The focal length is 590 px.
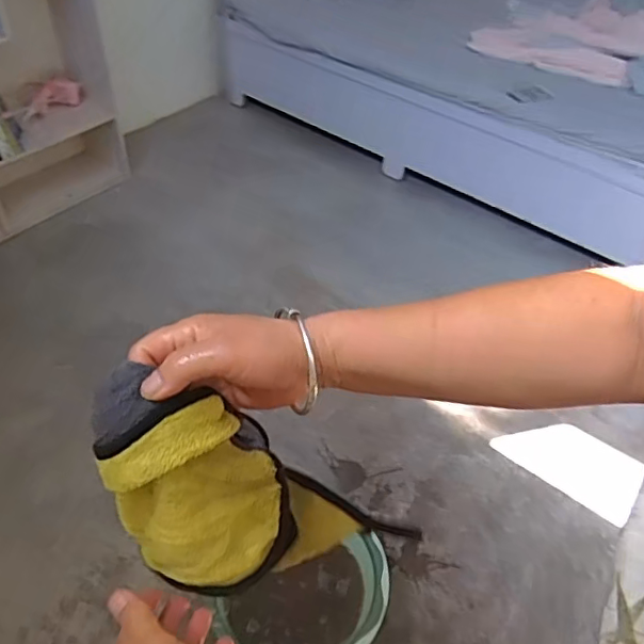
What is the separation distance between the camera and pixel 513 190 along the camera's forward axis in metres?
1.968

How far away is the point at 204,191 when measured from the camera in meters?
2.408

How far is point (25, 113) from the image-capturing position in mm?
1892

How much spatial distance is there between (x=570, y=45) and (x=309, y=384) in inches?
84.67

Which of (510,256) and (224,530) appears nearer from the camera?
(224,530)

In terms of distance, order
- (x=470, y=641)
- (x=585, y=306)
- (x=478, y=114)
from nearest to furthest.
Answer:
(x=585, y=306)
(x=470, y=641)
(x=478, y=114)

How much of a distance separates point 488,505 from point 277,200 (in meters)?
1.281

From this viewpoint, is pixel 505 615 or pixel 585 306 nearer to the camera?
pixel 585 306

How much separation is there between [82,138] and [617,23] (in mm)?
1932

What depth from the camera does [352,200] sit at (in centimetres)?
212.0

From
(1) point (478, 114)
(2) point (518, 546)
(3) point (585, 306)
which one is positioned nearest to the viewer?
(3) point (585, 306)

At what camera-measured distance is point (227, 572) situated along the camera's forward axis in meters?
0.384

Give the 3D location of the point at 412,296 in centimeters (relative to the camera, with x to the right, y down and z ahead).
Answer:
(31.1, -8.6, 204.8)

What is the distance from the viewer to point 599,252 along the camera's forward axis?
1.956 meters

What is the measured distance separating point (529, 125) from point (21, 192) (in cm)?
166.9

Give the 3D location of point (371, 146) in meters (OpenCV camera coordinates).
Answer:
(0.193, -0.683, 2.311)

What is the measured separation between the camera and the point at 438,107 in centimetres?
200.5

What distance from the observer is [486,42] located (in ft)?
6.825

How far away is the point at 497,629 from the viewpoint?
1261mm

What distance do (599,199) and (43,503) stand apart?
5.719 ft

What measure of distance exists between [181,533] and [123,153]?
7.034ft

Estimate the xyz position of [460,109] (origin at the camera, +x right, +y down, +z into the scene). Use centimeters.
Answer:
(45.6, -70.2, 195.9)

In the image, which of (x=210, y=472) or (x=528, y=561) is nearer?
(x=210, y=472)
